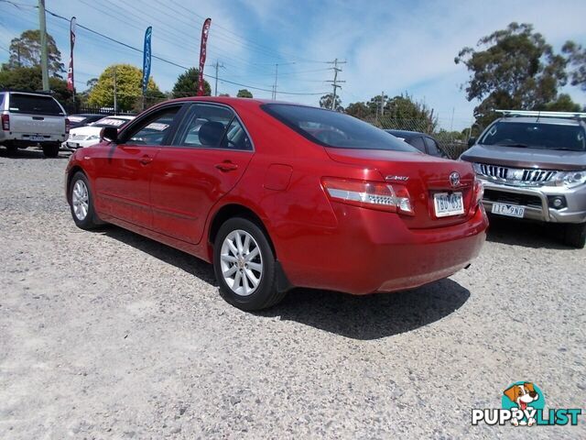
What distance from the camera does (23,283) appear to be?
11.4 feet

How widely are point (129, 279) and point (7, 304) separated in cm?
89

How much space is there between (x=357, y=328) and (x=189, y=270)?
5.54 ft

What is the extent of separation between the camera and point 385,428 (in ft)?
7.06

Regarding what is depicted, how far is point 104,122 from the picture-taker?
15.4 meters

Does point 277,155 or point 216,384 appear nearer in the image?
point 216,384

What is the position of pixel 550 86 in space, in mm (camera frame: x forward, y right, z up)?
(32938, 18834, 9735)

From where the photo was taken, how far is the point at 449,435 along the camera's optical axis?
7.00ft

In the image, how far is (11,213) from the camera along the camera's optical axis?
5680 millimetres

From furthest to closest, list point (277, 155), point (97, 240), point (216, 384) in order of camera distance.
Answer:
point (97, 240) > point (277, 155) > point (216, 384)

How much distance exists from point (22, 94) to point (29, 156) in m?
2.31

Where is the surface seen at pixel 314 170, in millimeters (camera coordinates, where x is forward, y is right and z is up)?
(2758, 132, 300)

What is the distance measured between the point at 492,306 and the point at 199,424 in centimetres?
267

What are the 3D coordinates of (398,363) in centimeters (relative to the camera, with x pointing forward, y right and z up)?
(273, 64, -87)

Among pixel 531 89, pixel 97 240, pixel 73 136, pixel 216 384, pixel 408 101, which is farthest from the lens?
pixel 531 89

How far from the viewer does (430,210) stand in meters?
2.86

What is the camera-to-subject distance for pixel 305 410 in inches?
88.1

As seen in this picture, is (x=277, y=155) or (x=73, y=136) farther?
(x=73, y=136)

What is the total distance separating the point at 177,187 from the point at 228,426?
2087mm

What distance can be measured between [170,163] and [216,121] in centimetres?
53

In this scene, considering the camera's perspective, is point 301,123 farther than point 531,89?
No

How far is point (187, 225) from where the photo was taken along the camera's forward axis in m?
3.62

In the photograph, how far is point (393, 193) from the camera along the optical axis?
8.68 feet
